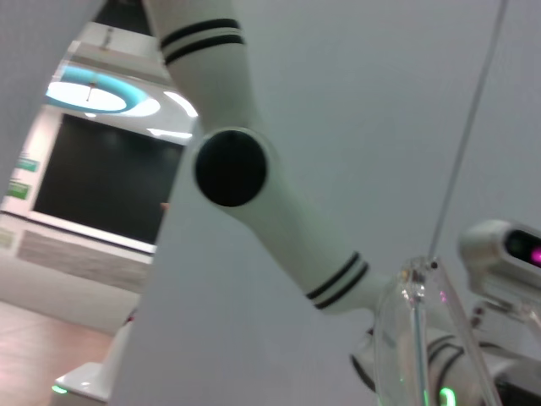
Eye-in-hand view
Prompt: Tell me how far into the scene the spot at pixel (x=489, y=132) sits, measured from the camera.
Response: That's 72 centimetres.

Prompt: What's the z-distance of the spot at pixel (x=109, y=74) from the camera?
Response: Roughly 512 centimetres.

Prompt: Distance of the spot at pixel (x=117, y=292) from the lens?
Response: Somewhere near 475 centimetres.

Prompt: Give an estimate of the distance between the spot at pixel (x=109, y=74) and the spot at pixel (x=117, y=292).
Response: Straight line: 215 centimetres.

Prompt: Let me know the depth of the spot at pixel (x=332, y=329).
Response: About 73 centimetres from the camera.

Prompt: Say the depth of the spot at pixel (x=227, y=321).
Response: Depth: 75 centimetres.

